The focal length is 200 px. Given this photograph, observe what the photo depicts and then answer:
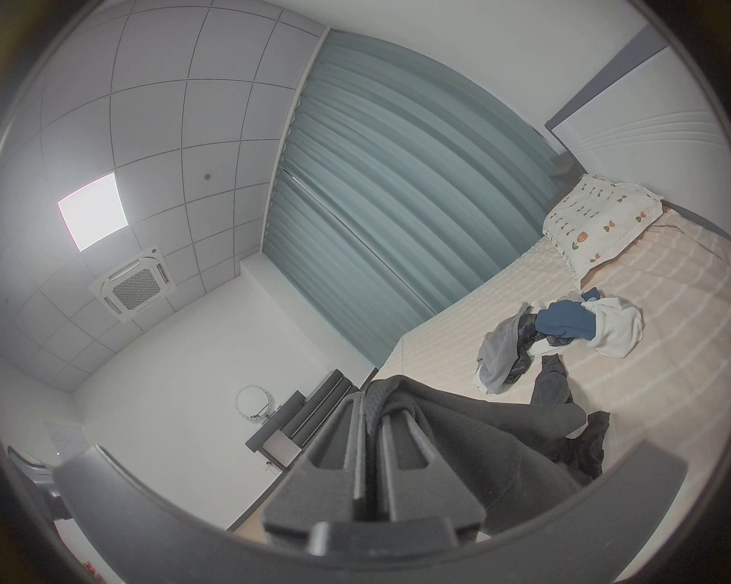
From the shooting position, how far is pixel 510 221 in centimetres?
121.0

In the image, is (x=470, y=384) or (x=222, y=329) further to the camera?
(x=222, y=329)

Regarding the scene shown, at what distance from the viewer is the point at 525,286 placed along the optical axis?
785mm

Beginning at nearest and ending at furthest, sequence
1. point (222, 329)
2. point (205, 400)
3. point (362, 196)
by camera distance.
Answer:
point (362, 196), point (205, 400), point (222, 329)

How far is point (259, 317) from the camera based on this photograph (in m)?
3.06

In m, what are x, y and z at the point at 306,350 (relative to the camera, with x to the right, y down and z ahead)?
(-0.947, 0.949, 3.086)

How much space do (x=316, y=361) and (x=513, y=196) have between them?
3.25 metres

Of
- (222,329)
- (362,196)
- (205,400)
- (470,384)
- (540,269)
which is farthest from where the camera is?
(222,329)

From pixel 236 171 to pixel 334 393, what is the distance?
3131mm

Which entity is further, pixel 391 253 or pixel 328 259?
pixel 328 259

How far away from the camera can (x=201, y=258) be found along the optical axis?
2.23m

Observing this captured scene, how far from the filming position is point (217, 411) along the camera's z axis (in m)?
2.11

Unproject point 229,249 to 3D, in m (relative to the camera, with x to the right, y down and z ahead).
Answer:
(-2.053, -0.647, 2.591)

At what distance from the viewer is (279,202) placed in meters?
2.44

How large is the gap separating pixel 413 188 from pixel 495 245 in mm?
804

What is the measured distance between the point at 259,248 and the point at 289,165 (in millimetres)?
1710

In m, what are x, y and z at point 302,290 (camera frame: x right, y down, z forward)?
(-1.025, -0.034, 3.194)

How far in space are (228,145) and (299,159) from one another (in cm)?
78.8

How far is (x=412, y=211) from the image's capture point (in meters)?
1.60

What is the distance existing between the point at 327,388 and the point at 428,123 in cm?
323.4

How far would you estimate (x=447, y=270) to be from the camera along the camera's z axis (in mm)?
1680

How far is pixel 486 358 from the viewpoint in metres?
0.57
